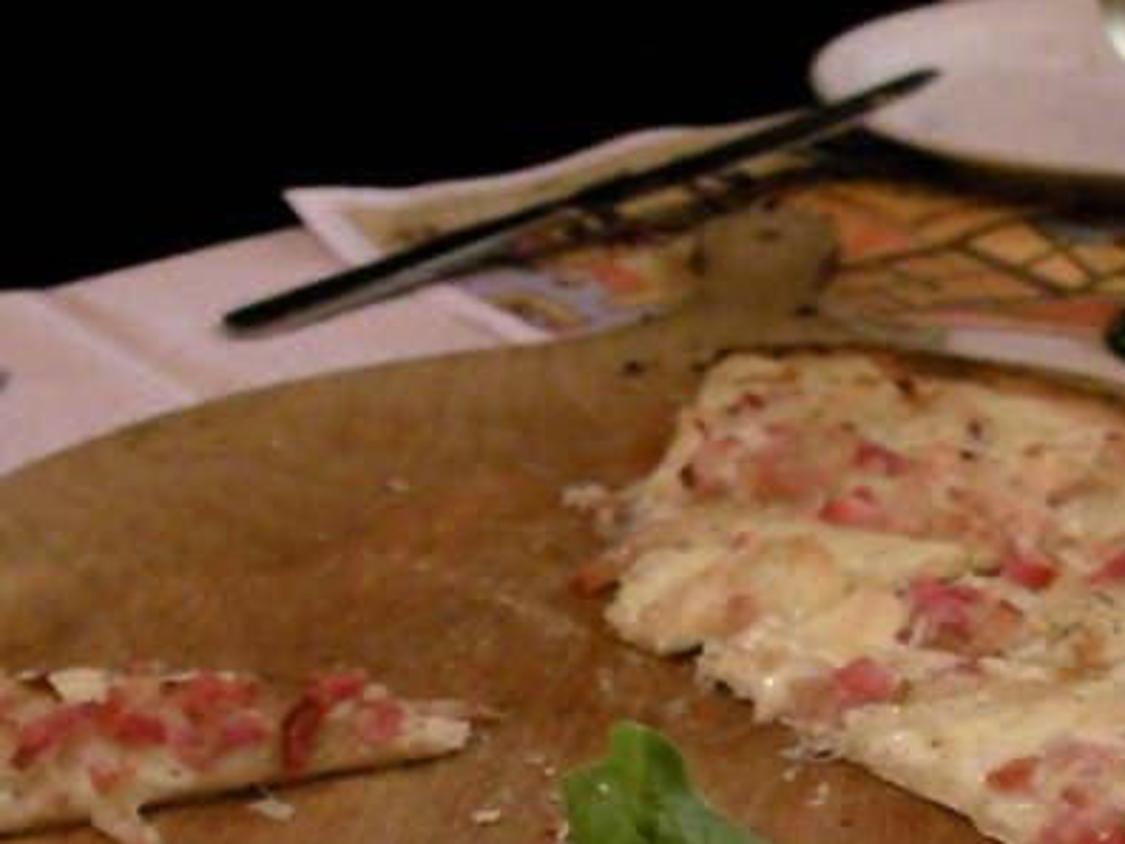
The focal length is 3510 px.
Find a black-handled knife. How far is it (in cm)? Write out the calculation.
Pixel: (552, 211)
Edges: (234, 331), (933, 75)
Apparent size = √((933 − 234)² + (331 − 75)²) = 744 px
Actual size ≈ 19.3 cm
Depth = focal length × actual size / apparent size = 3510 × 19.3 / 744 = 91.1 cm
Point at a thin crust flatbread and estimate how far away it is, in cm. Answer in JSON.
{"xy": [1078, 632], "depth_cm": 72.5}
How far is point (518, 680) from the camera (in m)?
0.716
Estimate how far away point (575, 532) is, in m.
0.771
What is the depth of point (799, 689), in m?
0.705
